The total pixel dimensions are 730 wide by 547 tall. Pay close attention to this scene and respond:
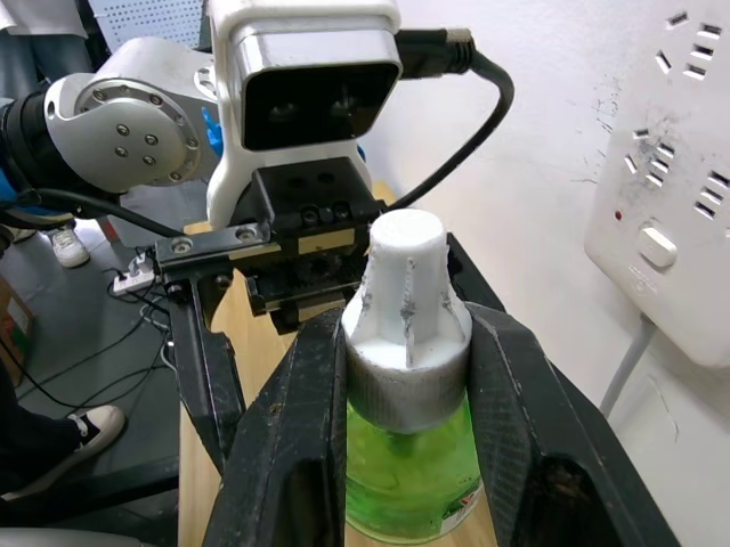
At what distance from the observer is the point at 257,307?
0.509 ft

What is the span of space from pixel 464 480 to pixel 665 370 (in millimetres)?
213

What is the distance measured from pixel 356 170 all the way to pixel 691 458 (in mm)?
252

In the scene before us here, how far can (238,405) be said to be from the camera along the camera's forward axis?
0.107m

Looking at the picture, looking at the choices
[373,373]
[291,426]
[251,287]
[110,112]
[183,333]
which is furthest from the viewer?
[110,112]

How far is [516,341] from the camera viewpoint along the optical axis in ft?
0.250

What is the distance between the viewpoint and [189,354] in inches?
4.67

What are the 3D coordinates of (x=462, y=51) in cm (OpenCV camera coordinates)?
(3.1, -7.1, 14.3)

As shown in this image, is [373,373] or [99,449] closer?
[373,373]

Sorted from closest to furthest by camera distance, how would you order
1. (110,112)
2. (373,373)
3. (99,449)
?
(373,373) < (110,112) < (99,449)

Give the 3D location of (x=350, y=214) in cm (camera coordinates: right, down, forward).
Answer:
(-0.5, -1.9, 14.9)

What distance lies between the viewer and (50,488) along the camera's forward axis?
94.3cm

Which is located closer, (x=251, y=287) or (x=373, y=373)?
(x=373, y=373)

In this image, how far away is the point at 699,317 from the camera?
19.3 cm

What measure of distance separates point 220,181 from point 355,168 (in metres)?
0.047

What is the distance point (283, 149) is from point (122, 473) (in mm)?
978

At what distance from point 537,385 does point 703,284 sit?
17.0 centimetres

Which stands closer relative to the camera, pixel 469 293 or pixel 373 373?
pixel 373 373

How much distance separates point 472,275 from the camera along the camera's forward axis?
0.147 meters

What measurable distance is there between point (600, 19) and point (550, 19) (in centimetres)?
4.3

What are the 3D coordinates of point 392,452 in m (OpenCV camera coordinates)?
(0.006, 0.039, 0.097)

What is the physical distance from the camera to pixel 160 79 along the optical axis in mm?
199

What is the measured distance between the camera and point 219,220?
0.549ft
